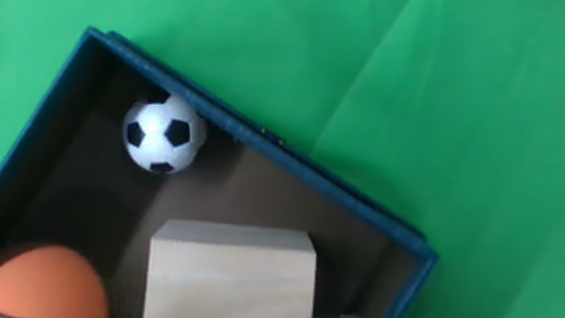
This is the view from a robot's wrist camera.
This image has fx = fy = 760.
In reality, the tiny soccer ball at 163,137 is 33 mm wide.
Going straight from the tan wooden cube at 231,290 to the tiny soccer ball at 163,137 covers 67 mm.
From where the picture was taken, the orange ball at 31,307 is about 280 mm away.
